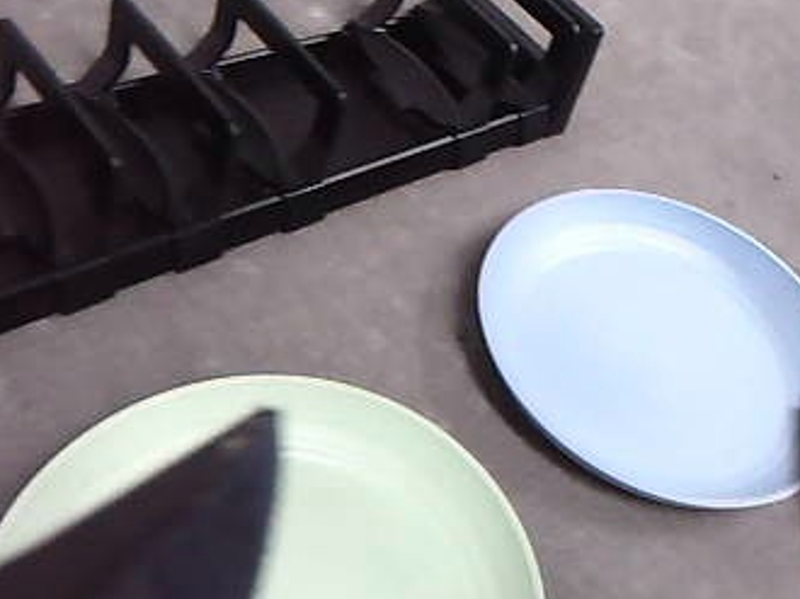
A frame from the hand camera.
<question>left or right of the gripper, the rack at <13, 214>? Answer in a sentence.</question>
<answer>To bring the tool in line with the rack at <13, 214>, nudge it left.</answer>
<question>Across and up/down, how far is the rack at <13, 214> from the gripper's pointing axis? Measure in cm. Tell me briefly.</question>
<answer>Move the gripper 22.9 cm left and 9.6 cm down.</answer>
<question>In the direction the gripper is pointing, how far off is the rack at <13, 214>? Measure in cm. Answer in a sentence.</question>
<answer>Along where the gripper points, the separation between its tips and the rack at <13, 214> is 33.7 cm.</answer>
